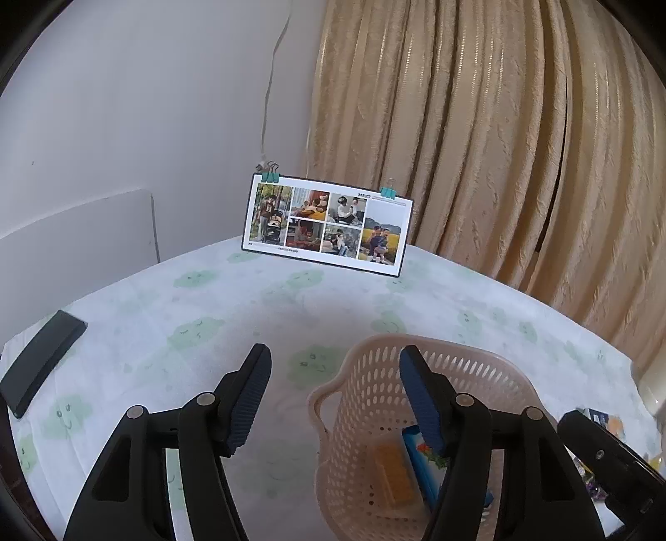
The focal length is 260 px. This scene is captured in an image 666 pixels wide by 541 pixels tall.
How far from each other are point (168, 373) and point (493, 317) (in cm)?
47.4

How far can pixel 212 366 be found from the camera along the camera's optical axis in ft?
0.72

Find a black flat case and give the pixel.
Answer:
(42,362)

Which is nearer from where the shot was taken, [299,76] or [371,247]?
[371,247]

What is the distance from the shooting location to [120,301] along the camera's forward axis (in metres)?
0.26

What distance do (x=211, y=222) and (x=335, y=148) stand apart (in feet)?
1.98

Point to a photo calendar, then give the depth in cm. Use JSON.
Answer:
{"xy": [329, 224], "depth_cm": 43.4}

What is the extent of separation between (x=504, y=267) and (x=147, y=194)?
4.010ft

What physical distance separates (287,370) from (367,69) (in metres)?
1.11

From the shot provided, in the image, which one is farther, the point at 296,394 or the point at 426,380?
the point at 296,394

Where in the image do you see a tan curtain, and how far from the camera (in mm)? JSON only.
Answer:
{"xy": [500, 145], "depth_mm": 671}

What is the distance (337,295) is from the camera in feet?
1.21

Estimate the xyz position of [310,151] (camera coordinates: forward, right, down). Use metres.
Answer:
(1.057, -0.103, -0.598)

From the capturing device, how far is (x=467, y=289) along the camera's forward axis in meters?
0.45

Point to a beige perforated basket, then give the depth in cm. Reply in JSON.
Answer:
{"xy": [375, 399], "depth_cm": 20.1}

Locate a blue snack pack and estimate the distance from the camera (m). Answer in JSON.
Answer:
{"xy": [416, 458], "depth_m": 0.149}

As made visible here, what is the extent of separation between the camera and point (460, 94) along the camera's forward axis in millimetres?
610

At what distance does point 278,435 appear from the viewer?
0.17 m

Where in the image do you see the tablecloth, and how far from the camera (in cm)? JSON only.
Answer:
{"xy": [233, 308], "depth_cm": 30.3}

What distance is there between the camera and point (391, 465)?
0.15 m

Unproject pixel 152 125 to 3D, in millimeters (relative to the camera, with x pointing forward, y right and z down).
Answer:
(521, -549, -476)

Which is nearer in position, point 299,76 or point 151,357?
point 151,357

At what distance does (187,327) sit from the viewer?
0.25 meters
